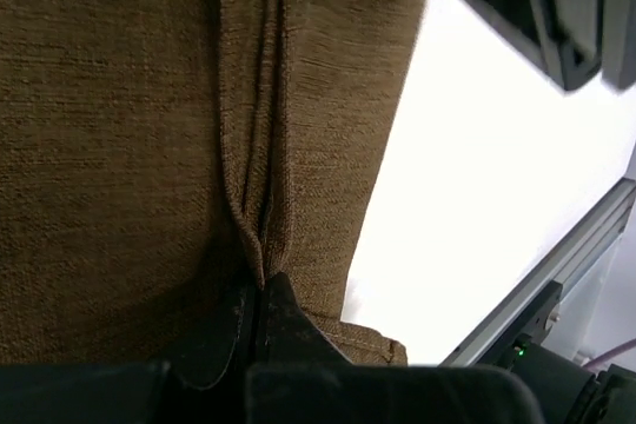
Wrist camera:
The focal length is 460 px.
A puck slides from the napkin at (78,116) horizontally toward the right border of the image. Will it go over the image's central vertical line? -> yes
Seen from the wrist camera, if a straight sideways move brings the gripper against the metal rail at (560,258), which side of the metal rail at (560,258), right or left, stays untouched? -> right
